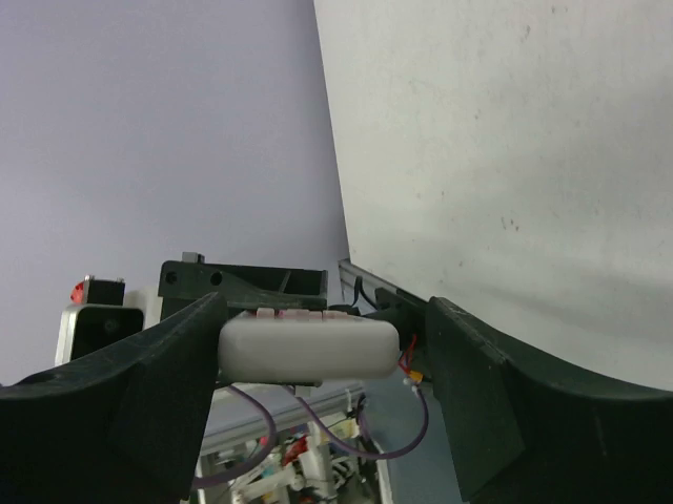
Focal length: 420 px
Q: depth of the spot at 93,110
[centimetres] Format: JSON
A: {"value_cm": 68.2}
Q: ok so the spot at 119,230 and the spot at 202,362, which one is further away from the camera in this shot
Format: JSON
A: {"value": "spot at 119,230"}
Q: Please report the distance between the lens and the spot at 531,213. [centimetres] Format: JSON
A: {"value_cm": 33.2}
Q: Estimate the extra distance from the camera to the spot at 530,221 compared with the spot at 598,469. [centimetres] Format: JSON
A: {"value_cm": 27.7}
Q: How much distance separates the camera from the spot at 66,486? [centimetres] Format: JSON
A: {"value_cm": 6.3}
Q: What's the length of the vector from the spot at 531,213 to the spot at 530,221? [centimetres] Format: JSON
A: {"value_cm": 0.6}
